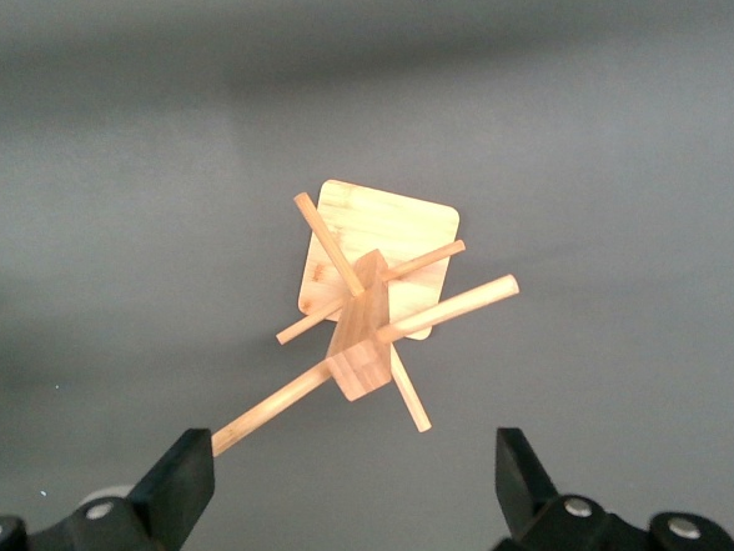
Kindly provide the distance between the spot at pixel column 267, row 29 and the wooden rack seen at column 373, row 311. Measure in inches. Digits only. 16.1
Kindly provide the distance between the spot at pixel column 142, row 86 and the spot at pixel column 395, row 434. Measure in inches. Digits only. 20.1
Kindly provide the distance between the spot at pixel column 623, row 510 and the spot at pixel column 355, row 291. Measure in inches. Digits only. 20.9
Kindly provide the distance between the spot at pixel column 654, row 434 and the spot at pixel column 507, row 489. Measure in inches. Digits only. 22.8
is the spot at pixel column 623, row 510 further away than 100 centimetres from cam no
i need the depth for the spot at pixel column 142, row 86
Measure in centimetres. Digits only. 55.0
